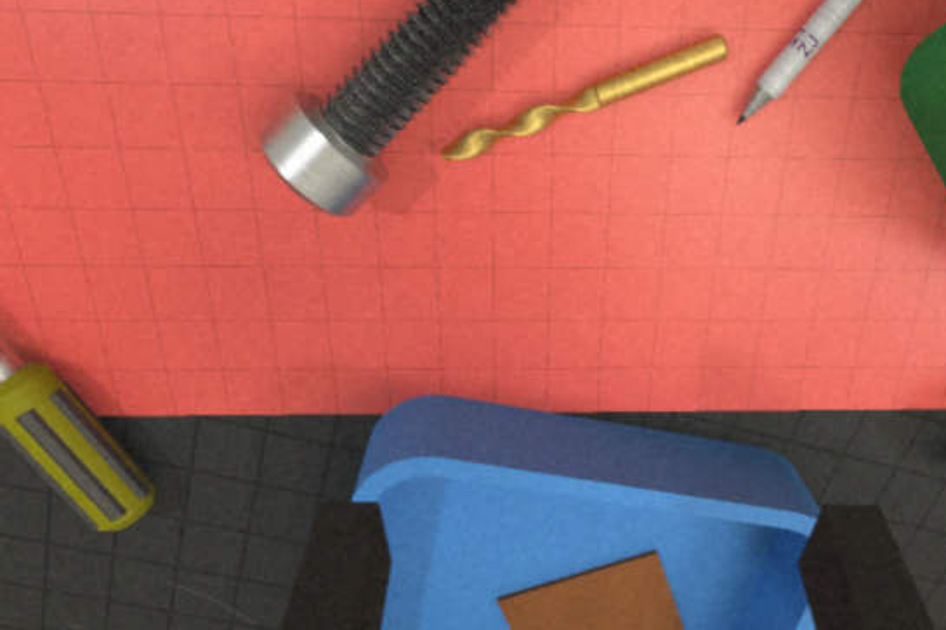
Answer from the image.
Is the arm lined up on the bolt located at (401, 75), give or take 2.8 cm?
No
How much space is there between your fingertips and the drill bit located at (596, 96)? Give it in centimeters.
From the fingertips, the distance to the drill bit located at (596, 96) comes to 13.6 cm.
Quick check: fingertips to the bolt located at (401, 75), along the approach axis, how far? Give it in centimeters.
In the gripper's forward direction, the gap from the tips to the bolt located at (401, 75) measures 12.1 cm.
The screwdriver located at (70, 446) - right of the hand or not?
No
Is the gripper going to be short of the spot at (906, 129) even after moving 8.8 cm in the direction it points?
Yes
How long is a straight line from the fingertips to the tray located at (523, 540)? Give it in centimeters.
From the fingertips, the distance to the tray located at (523, 540) comes to 16.9 cm.
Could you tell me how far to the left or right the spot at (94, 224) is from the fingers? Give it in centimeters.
The lateral offset of the spot at (94, 224) from the gripper fingertips is 13.8 cm to the left.
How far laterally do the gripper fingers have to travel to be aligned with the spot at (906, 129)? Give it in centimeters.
The lateral offset of the spot at (906, 129) from the gripper fingertips is 9.8 cm to the right.
